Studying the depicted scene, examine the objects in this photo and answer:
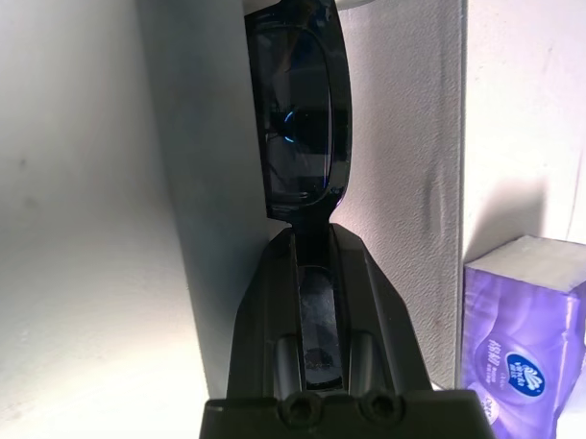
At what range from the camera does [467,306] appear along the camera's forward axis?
24.4 centimetres

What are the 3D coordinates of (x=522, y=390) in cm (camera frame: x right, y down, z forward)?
(13.6, 10.2, 22.5)

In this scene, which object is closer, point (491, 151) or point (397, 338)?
point (397, 338)

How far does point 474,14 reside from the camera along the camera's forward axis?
0.705 feet

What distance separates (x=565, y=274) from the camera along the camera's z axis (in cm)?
21.3

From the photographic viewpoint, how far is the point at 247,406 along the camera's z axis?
0.062 metres

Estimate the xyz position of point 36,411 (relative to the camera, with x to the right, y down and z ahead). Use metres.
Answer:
(-0.082, 0.061, 0.117)

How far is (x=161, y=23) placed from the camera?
0.371ft

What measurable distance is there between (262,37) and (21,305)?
0.108 m

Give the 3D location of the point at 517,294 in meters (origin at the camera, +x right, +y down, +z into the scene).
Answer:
(0.126, 0.042, 0.214)

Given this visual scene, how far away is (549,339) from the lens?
20.5 centimetres

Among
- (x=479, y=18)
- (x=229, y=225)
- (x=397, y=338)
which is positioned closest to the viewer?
(x=397, y=338)

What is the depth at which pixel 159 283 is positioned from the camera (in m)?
0.131

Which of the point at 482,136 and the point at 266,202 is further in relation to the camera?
the point at 482,136

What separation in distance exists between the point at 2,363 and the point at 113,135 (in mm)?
76

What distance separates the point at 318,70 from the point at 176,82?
45 mm

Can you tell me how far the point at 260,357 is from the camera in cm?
8.1

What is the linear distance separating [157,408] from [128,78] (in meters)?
0.118

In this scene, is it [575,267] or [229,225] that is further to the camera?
[575,267]

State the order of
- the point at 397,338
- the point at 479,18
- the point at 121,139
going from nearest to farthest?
the point at 397,338, the point at 121,139, the point at 479,18

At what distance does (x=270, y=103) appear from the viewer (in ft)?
0.388

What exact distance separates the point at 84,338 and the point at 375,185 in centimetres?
13.2

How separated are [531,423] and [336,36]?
0.806ft
